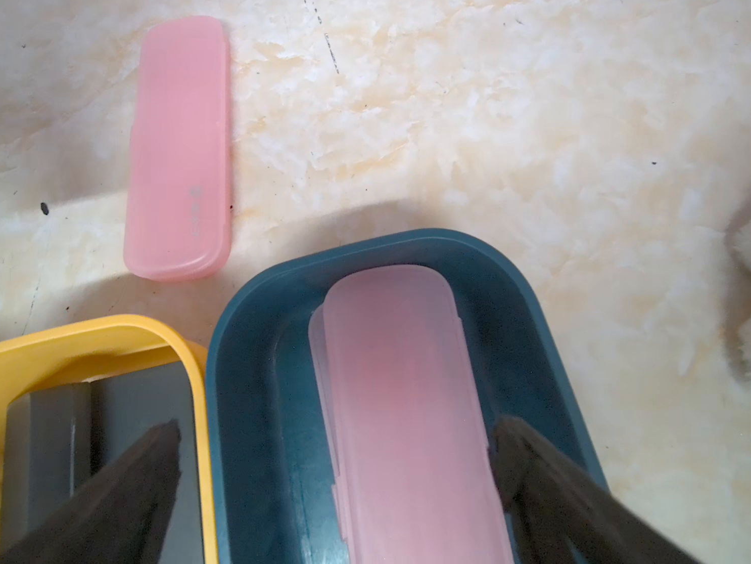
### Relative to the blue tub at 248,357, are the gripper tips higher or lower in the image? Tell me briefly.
In the image, the gripper tips appear lower than the blue tub at 248,357.

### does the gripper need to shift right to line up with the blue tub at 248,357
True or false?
false

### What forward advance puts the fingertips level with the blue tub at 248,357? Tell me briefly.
Looks like 9.6 centimetres.

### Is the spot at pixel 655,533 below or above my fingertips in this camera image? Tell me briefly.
In the camera image, the spot at pixel 655,533 is below the fingertips.

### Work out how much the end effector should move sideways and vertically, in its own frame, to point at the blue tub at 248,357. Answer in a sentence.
Move 5.5 centimetres left and 5.4 centimetres down.

